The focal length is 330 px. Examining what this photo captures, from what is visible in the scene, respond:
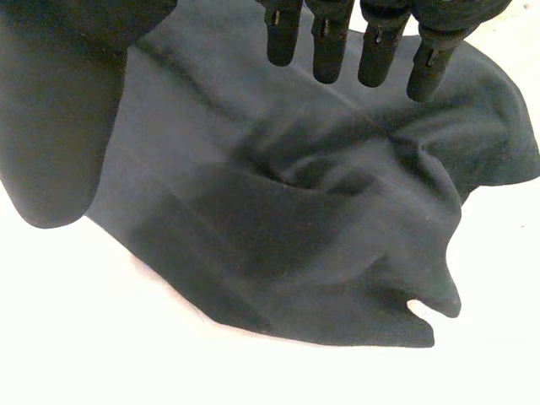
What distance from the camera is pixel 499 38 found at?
19.20 inches

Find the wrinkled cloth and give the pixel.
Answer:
[295,210]
